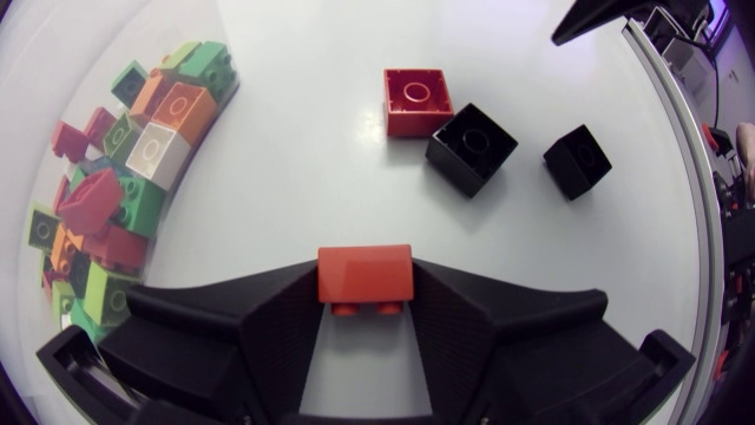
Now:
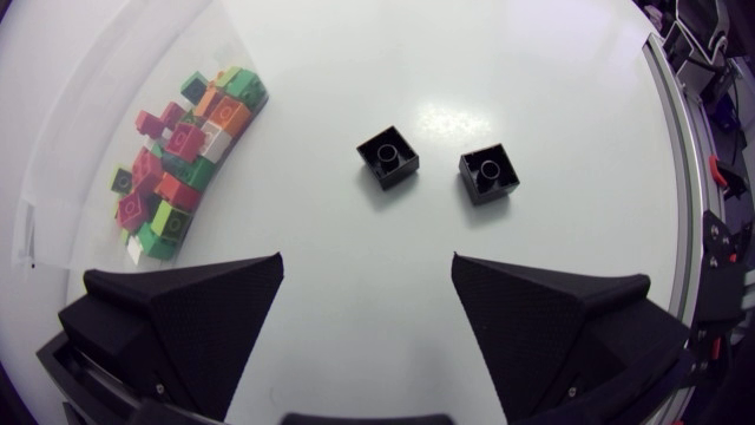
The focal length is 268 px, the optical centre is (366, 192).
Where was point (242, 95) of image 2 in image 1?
[205, 75]
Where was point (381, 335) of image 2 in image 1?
hidden
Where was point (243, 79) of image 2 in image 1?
[205, 54]
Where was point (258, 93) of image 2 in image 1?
[228, 75]
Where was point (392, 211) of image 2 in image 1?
[483, 228]
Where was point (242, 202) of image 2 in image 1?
[222, 250]
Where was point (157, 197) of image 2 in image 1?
[84, 257]
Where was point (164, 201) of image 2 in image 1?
[94, 263]
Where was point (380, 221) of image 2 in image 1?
[471, 245]
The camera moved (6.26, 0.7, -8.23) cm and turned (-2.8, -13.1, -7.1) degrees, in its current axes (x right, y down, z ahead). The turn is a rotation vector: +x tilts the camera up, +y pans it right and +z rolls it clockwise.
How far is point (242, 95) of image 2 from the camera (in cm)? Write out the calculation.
Same point in image 1: (205, 75)
Lens distortion: too large to triangulate
Estimated depth ≈ 22.3 cm
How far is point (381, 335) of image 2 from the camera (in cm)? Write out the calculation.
Same point in image 1: hidden, so can't triangulate
Estimated depth ≈ 16.1 cm
